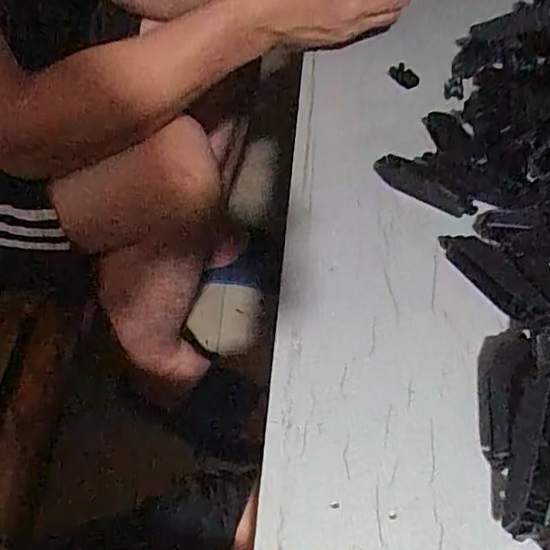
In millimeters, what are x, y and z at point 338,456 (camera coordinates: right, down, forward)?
(32, 90, 292)

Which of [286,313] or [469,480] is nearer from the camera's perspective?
[469,480]

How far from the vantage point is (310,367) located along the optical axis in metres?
0.33

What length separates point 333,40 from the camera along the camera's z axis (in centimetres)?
52.0

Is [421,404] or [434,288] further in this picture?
[434,288]

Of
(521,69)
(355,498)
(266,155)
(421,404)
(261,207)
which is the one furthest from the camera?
(261,207)

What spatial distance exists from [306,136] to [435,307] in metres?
0.18

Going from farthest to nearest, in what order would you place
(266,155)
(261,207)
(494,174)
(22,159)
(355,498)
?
(261,207) → (266,155) → (22,159) → (494,174) → (355,498)

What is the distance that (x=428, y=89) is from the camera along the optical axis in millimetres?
475

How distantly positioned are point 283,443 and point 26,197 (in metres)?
0.39

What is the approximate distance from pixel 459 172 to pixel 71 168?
34.2cm

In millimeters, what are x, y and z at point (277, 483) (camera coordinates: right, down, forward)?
(1, 101, 284)

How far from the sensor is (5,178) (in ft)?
1.81

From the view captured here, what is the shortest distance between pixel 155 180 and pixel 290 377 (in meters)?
0.30

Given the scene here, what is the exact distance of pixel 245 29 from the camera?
50.1cm

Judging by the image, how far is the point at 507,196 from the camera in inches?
14.87

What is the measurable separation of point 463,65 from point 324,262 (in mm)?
244

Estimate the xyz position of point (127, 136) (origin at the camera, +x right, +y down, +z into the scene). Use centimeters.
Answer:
(-12.9, -12.1, 51.2)

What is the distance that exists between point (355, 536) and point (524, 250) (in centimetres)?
19.1

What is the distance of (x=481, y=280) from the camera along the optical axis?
350mm

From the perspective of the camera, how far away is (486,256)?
0.36 m

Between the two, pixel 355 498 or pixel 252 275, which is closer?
pixel 355 498

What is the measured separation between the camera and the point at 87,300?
692mm
